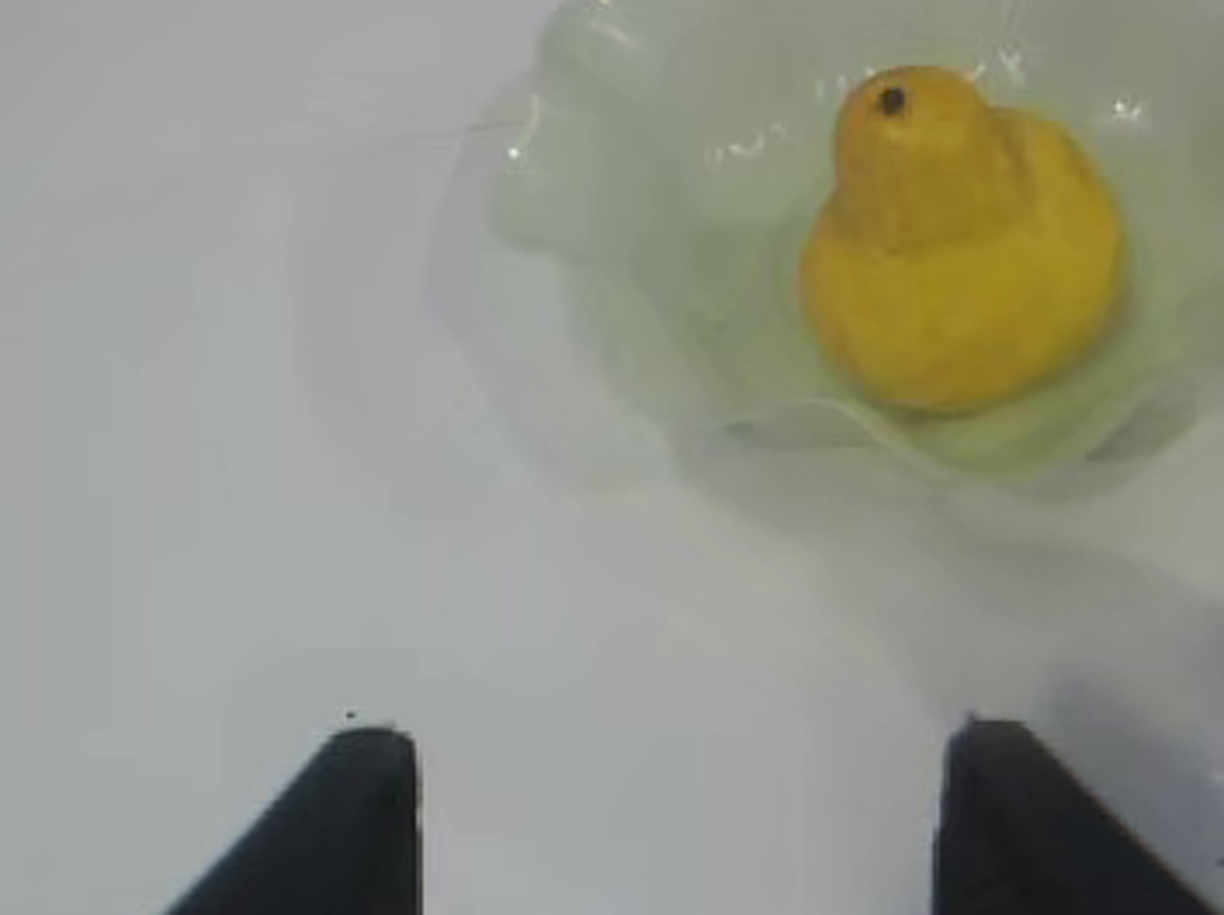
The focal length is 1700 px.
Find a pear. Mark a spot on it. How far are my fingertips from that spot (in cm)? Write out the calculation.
Where the fingertips would meet: pixel (677, 848), depth ≈ 12.0 cm
Pear: pixel (955, 247), depth ≈ 37.0 cm
Forward = object depth - fingertip depth = 37.0 - 12.0 = 25.0 cm
Right of the fingertips ≈ 6.5 cm
Down from the fingertips ≈ -6.5 cm
Total distance = √(forward² + right² + down²) = √(25.0² + 6.5² + (-6.5)²) = 26.6 cm
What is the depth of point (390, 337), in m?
0.455
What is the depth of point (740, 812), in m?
0.357
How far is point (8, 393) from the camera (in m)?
0.460
